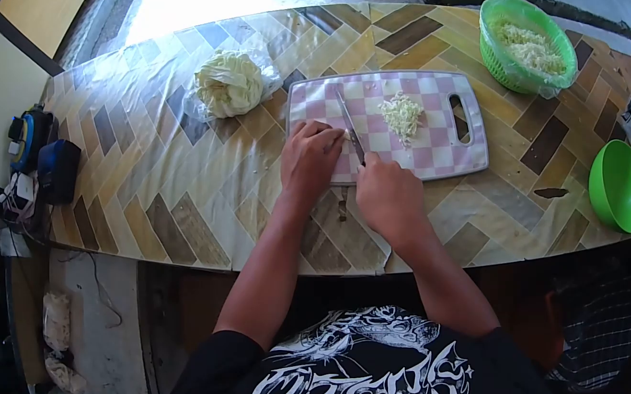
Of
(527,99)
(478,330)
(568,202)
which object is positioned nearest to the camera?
(478,330)

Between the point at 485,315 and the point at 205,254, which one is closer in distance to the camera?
the point at 485,315

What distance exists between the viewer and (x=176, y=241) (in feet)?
1.664

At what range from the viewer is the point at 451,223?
454mm

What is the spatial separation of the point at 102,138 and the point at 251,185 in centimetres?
46.3

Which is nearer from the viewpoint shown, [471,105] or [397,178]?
[397,178]

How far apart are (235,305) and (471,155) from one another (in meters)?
0.454

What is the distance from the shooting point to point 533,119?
47.5 centimetres

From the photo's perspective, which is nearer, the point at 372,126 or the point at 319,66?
the point at 372,126

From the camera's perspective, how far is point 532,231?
0.432 metres

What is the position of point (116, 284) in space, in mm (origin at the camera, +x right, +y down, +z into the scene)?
(-590, 268, 701)

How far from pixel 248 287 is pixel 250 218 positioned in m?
0.136

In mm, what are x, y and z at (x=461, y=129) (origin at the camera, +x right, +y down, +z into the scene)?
(272, -124, 492)

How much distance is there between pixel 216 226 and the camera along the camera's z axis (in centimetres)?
50.6

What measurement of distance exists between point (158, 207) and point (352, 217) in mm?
378

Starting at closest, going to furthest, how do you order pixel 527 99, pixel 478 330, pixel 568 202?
pixel 478 330
pixel 568 202
pixel 527 99

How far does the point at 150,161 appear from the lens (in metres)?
0.560

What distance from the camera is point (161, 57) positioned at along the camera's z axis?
0.641 meters

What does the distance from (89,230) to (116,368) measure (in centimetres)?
47.4

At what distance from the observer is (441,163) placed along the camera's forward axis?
470 mm

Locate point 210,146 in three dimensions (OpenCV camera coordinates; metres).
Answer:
(-0.206, -0.097, 0.547)

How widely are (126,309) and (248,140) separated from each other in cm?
62.4

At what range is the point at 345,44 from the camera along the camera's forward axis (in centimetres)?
56.4
